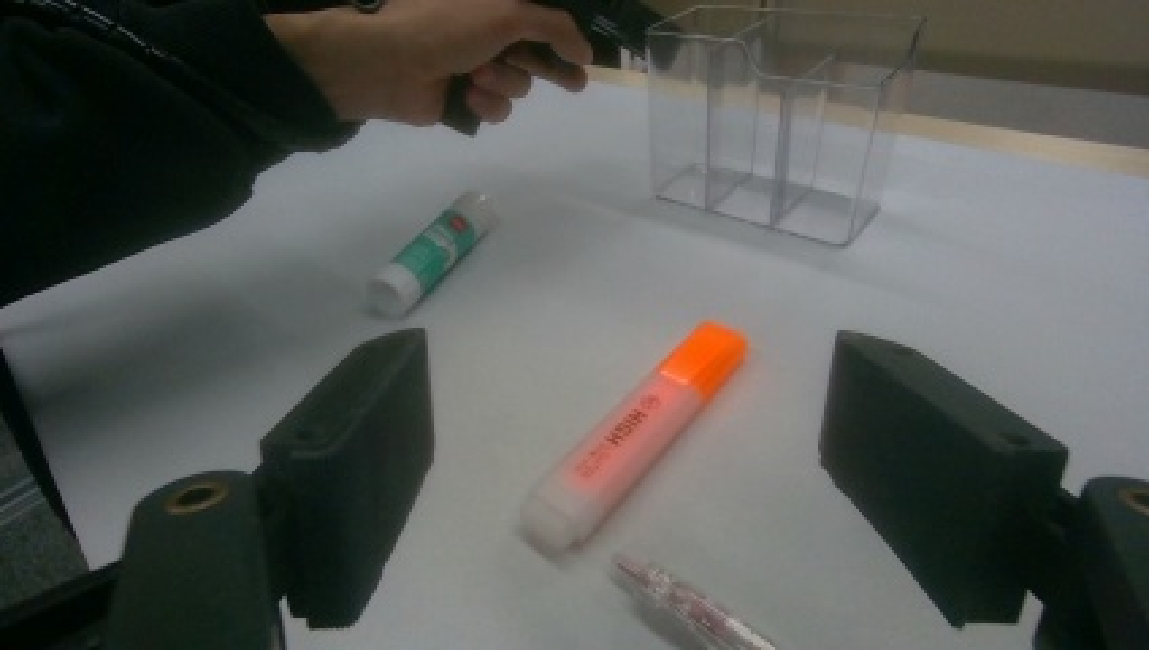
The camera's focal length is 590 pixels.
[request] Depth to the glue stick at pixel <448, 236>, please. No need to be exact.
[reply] 33 centimetres.
